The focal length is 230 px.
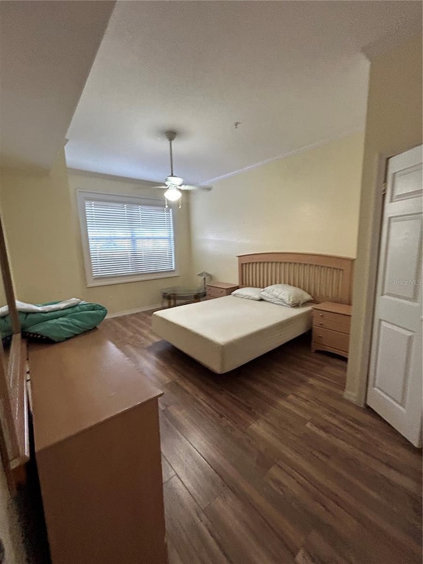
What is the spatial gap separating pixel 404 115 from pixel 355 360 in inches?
70.2

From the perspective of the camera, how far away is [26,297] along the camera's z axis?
8.66ft

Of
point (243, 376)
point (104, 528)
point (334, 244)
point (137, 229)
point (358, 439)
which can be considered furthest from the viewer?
point (137, 229)

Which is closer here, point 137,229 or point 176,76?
point 176,76

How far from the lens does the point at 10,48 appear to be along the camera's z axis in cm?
94

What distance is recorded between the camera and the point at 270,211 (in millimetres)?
3709

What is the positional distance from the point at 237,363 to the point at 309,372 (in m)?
0.84

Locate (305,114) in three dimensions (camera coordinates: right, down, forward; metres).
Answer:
(0.93, -1.67, 2.27)

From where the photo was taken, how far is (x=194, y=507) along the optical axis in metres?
1.20

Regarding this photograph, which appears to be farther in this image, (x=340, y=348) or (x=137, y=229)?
(x=137, y=229)

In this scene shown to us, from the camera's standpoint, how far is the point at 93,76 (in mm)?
1675

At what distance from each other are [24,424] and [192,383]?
5.49 ft

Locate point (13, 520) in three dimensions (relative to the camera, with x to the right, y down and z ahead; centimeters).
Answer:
(-52, 63, 60)

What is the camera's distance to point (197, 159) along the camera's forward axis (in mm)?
3443

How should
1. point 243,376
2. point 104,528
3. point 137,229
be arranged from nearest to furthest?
point 104,528 → point 243,376 → point 137,229

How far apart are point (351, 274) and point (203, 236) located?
10.1 feet

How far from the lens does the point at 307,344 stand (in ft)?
9.90

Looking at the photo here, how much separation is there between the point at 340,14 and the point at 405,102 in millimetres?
646

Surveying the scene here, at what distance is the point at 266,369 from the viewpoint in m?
2.46

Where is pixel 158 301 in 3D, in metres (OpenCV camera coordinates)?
(-1.19, 0.44, 5.09)

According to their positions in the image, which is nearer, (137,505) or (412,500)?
(137,505)

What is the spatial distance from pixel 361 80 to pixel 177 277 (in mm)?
4347

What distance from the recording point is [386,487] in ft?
4.19
